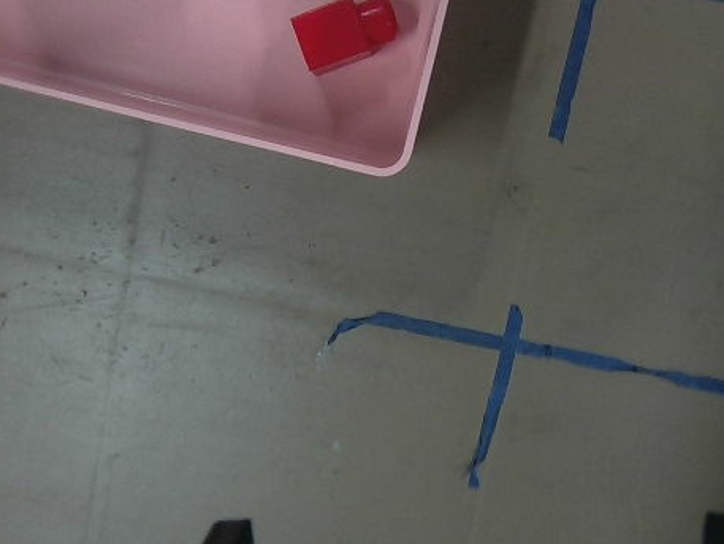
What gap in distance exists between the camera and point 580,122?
1.470ft

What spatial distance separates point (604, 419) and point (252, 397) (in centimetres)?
23.3

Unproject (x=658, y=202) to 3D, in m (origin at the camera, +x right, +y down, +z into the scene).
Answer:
(0.186, -0.044, 0.451)

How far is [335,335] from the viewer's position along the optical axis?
0.484 m

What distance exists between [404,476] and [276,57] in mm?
283

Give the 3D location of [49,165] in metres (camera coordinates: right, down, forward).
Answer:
(-0.197, -0.067, 0.482)

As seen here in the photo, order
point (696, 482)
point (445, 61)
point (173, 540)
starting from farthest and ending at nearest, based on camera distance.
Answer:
point (173, 540), point (696, 482), point (445, 61)

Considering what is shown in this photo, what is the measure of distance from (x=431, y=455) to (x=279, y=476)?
10.3cm

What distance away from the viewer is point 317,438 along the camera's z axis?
49.6 cm

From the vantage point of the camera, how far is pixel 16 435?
0.514 m

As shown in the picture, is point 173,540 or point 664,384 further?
point 173,540

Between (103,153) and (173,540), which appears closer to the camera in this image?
(103,153)

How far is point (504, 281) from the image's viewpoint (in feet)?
1.537

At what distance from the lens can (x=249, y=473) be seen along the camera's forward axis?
504 millimetres

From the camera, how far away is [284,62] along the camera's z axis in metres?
0.457

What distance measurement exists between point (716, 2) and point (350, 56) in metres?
0.224

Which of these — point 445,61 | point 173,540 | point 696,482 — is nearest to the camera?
point 445,61

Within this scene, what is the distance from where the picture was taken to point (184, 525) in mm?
514

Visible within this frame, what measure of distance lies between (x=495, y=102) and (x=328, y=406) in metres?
0.224

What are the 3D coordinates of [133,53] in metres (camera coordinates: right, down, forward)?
(-0.140, -0.135, 0.464)

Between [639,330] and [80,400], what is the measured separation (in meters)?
0.371

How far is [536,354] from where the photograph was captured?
47.4cm
